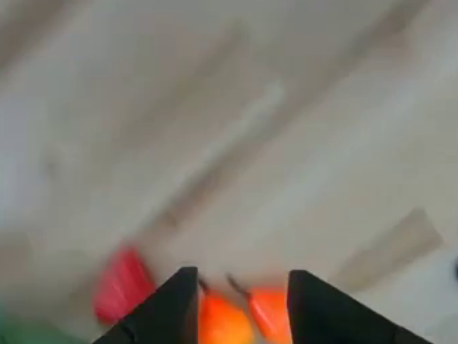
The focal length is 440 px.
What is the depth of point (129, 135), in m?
0.201
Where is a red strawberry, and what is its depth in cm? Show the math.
Pixel: (127, 285)
Edges: (95, 312), (143, 264)
Size in pixels = sqrt((143 - 95)^2 + (312 - 264)^2) = 68 px
Physical size: about 3.3 cm
Distance = focal length * physical size / size in pixels = 440 * 3.3 / 68 = 21.4 cm
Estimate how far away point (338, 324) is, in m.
0.074
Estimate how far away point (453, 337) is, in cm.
27.8
